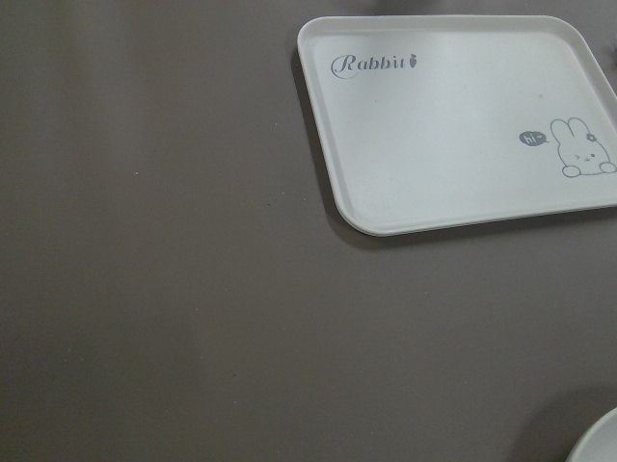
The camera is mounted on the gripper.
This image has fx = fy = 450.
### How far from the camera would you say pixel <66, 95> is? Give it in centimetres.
35.1 cm

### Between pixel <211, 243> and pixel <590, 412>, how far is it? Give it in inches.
11.6 in

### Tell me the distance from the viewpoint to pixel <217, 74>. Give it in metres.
0.383 m

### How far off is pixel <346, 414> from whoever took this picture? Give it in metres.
0.290 m

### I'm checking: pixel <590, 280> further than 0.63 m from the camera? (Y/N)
N

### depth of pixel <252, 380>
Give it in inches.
11.4 in

